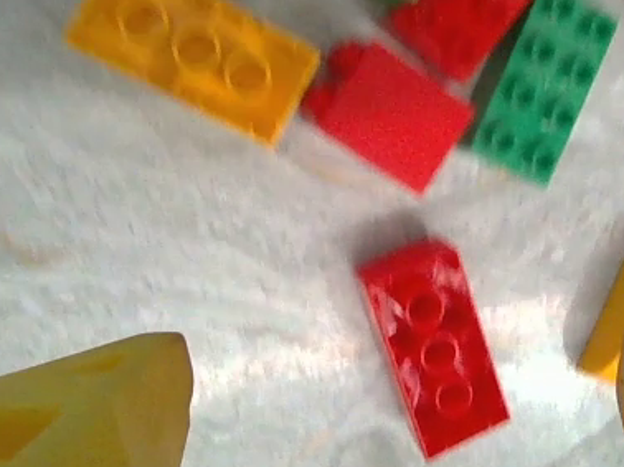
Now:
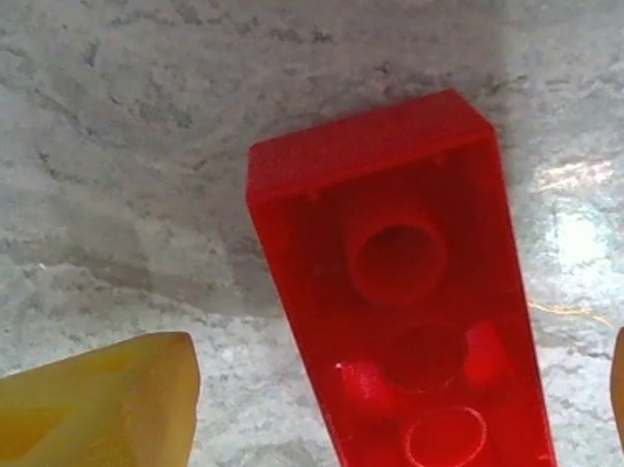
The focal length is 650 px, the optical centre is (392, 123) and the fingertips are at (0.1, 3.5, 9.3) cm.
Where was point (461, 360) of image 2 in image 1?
[457, 353]
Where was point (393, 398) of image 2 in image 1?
[429, 377]
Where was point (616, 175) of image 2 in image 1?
[517, 267]
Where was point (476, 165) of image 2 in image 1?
[452, 265]
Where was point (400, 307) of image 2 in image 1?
[428, 329]
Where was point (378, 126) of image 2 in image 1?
[410, 254]
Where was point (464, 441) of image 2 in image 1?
[462, 398]
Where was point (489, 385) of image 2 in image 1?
[471, 365]
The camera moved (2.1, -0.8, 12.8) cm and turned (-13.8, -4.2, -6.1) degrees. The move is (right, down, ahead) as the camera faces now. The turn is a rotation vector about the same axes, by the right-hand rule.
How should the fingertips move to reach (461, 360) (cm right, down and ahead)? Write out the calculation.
In image 1: (457, 353)
Lens distortion: small
With the camera's turn undone = (457, 353) rotated by (13.8, 4.2, 6.1) degrees = (485, 197)
Shift in y = 197 - 360 = -163 px
Pixels from centre = 197 - 123 = 74 px
Depth = (focal length * move down - pixels from centre * move ahead) / shift = (650 * (-0.8) - 74 * 12.8) / (-163) = (-520 - 947.2) / (-163) = -1467.2 / (-163) = 9.0 cm
Right of the camera = (x - centre x) * depth / focal length = (461 - 392) * 9.0 / 650 = 1.0 cm
Down from the camera = (y - centre y) * depth / focal length = (360 - 123) * 9.0 / 650 = 3.3 cm
Offset = (right, down, depth) - fingertips = (1.0, 3.3, 9.0) - (0.1, 3.5, 9.3) = (0.9, -0.2, -0.3) cm
Between the fingers? yes
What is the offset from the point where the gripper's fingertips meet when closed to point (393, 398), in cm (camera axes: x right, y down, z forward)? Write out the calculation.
In image 1: (429, 377)
Lens distortion: small
With the camera's turn undone = (429, 377) rotated by (13.8, 4.2, 6.1) degrees = (456, 215)
Shift in y = 215 - 398 = -183 px
Pixels from centre = 215 - 123 = 92 px
Depth = (focal length * move down - pixels from centre * move ahead) / shift = (650 * (-0.8) - 92 * 12.8) / (-183) = (-520 - 1177.6) / (-183) = -1697.6 / (-183) = 9.3 cm
Right of the camera = (x - centre x) * depth / focal length = (393 - 392) * 9.3 / 650 = 0.0 cm
Down from the camera = (y - centre y) * depth / focal length = (398 - 123) * 9.3 / 650 = 3.9 cm
Offset = (right, down, depth) - fingertips = (0.0, 3.9, 9.3) - (0.1, 3.5, 9.3) = (-0.1, 0.4, 0.0) cm
Between the fingers? yes
